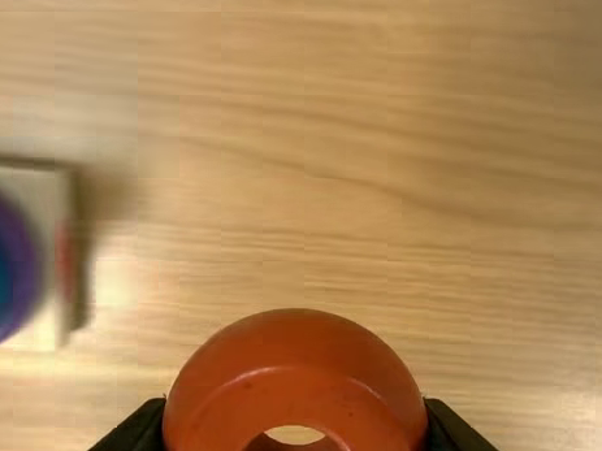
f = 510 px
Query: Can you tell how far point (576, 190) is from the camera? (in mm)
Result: 234
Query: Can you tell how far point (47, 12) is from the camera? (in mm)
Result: 211
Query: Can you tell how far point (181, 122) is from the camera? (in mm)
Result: 223
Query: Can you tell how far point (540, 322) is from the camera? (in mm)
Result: 250
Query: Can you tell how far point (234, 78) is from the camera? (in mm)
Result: 219
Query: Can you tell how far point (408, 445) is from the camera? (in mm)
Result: 76
